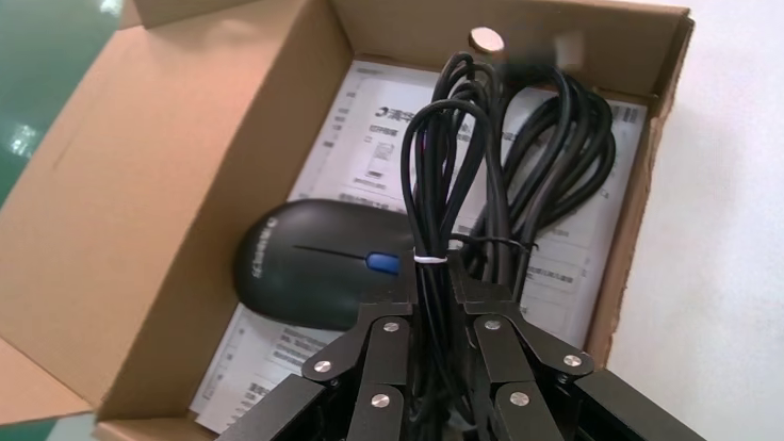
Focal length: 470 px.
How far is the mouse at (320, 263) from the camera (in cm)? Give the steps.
Real span ≈ 6.7 cm
Endpoints: (311, 328), (330, 199)
Span in the image = sqrt((330 - 311)^2 + (328 - 199)^2) = 130 px
Distance from the camera = focal length * real span / span in the image = 470 * 6.7 / 130 = 24.2 cm
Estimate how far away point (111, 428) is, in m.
0.20
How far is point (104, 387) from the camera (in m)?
0.21
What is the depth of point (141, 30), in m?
0.30
